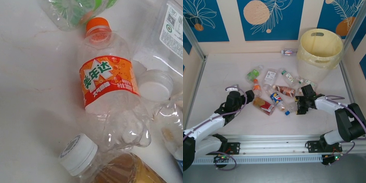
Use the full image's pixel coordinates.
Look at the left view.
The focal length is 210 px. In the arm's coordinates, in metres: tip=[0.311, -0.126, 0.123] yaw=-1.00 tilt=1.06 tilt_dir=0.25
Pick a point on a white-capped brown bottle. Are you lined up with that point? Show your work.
White-capped brown bottle: at (128, 175)
Spot straight below the gripper: (31, 166)
Gap right in the picture ≈ 0.060 m
Gap up in the picture ≈ -0.009 m
Picture right, in the arm's axes = (cos(yaw), sin(yaw)) = (cos(-1.00), sin(-1.00)) = (0.540, -0.841)
Picture up, in the arm's axes = (-sin(yaw), cos(yaw)) = (0.841, 0.540)
Move = gap right * picture right + gap up * picture up = 0.060 * (0.540, -0.841) + (-0.009) * (0.841, 0.540) = (0.025, -0.055) m
Target = tip + move = (0.311, -0.126) + (0.025, -0.055) = (0.336, -0.181) m
Distance to move = sqrt(0.025^2 + (-0.055)^2) = 0.060 m
Lined up (within 0.02 m)? 0.060 >= 0.02, so no
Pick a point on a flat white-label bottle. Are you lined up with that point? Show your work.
Flat white-label bottle: at (175, 35)
Spot straight below the gripper: (31, 166)
Gap right in the picture ≈ 0.164 m
Gap up in the picture ≈ 0.166 m
Picture right, in the arm's axes = (cos(yaw), sin(yaw)) = (cos(-1.00), sin(-1.00)) = (0.540, -0.841)
Picture up, in the arm's axes = (-sin(yaw), cos(yaw)) = (0.841, 0.540)
Move = gap right * picture right + gap up * picture up = 0.164 * (0.540, -0.841) + 0.166 * (0.841, 0.540) = (0.228, -0.048) m
Target = tip + move = (0.311, -0.126) + (0.228, -0.048) = (0.539, -0.174) m
Distance to move = sqrt(0.228^2 + (-0.048)^2) = 0.233 m
Lined up (within 0.02 m)? 0.233 >= 0.02, so no
